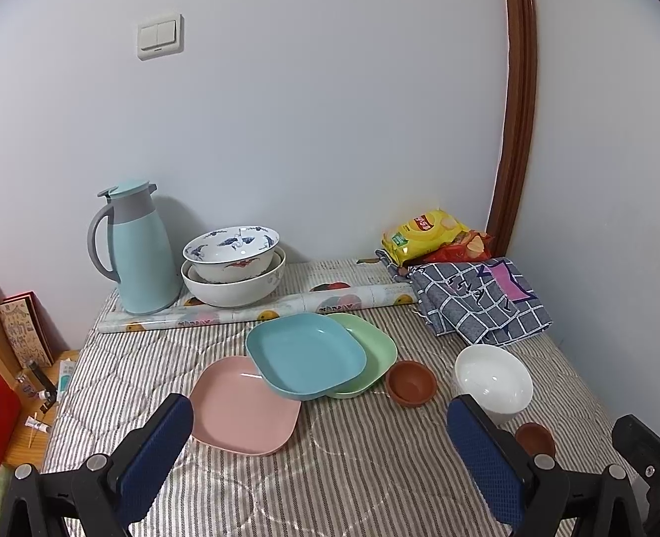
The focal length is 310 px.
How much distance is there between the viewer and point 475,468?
0.075 metres

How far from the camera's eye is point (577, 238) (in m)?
0.522

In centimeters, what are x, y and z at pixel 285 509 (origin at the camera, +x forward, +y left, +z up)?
(24.5, 4.5, -24.8)

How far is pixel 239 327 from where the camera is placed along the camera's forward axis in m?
0.496

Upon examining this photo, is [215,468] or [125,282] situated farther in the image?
[125,282]

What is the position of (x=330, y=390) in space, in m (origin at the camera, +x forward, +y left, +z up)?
(0.333, -0.001, -0.140)

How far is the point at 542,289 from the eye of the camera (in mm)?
642

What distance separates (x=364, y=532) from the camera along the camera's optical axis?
0.224 meters

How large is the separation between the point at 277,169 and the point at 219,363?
1.296 ft

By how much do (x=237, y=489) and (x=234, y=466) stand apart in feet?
0.101

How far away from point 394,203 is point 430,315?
0.980 ft

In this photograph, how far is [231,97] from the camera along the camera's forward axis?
50.5 cm

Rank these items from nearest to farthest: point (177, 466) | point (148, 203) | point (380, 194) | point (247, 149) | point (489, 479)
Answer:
point (489, 479) < point (177, 466) < point (148, 203) < point (247, 149) < point (380, 194)

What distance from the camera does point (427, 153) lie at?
0.654 metres

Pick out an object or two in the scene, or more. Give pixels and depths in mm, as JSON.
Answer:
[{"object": "blue plate", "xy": [306, 354], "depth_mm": 404}, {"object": "striped table", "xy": [326, 511], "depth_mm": 245}]

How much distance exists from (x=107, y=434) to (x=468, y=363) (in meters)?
0.519

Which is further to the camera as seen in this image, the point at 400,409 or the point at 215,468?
the point at 400,409

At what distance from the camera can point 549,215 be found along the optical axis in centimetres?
60.2
